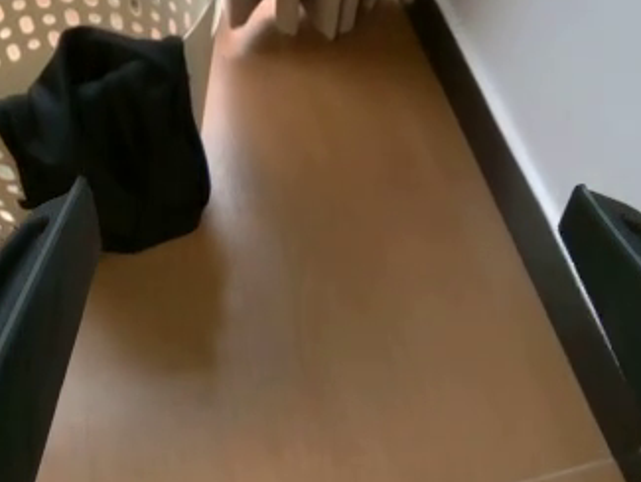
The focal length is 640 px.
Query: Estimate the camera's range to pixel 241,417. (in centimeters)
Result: 73.8
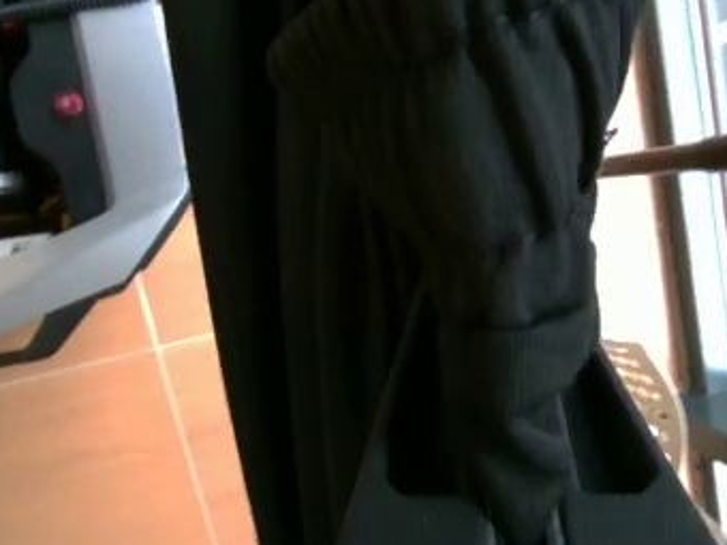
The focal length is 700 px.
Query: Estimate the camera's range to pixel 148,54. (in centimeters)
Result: 88.2
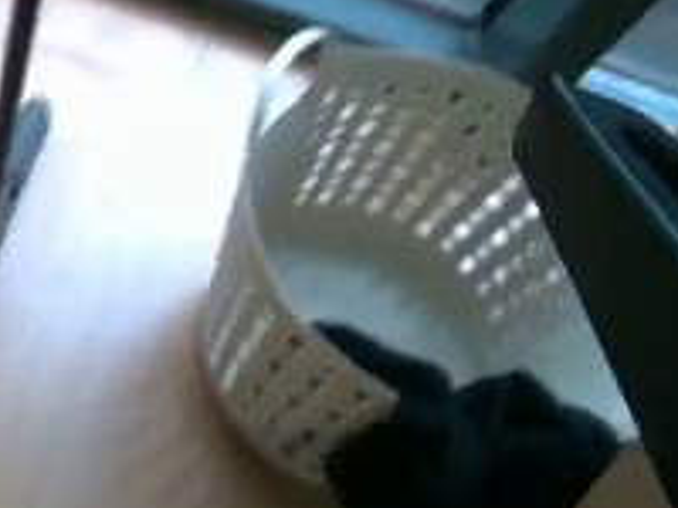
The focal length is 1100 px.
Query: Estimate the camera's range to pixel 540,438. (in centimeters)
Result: 107.2
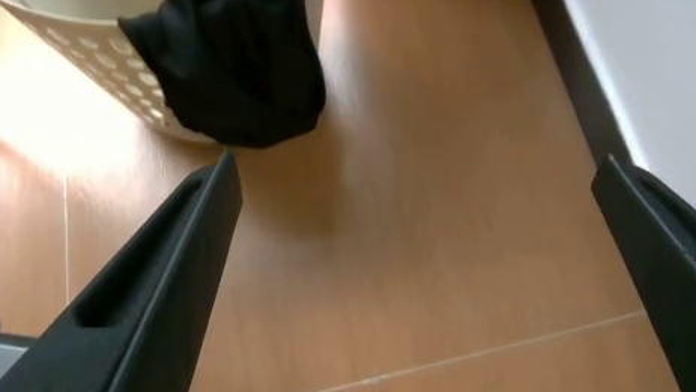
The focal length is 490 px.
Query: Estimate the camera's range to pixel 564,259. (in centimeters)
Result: 71.0
